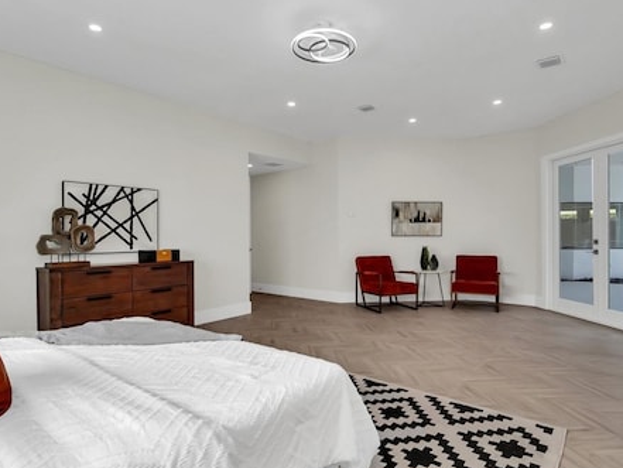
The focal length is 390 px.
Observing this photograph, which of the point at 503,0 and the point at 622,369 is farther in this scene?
the point at 622,369

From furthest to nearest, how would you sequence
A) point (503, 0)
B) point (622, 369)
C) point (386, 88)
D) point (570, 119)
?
point (570, 119), point (386, 88), point (622, 369), point (503, 0)

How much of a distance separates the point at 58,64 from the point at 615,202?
647 cm

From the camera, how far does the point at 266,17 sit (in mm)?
2984

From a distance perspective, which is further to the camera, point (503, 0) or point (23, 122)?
point (23, 122)

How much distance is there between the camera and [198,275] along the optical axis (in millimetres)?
5221

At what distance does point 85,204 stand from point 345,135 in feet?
13.1

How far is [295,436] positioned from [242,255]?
438 centimetres

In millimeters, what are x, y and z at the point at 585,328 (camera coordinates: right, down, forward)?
(3379, 1161, 4717)

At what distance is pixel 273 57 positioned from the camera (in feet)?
12.0

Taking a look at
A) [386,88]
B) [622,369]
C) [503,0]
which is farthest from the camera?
[386,88]

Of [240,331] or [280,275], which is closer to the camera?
[240,331]

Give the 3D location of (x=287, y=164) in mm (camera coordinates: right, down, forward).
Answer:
(-416, -1245, 7030)

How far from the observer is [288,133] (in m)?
6.47

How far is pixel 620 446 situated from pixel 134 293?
4.12 meters

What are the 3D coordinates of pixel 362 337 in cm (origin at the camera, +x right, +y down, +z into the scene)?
(59, 118, 452)

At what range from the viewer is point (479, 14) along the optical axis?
288 centimetres

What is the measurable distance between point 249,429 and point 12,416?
2.44 feet

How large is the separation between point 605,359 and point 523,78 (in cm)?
292

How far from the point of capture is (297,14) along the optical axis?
293 centimetres

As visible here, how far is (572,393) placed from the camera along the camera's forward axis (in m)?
2.86

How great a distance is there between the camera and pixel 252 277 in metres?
8.23

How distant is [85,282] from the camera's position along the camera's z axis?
150 inches
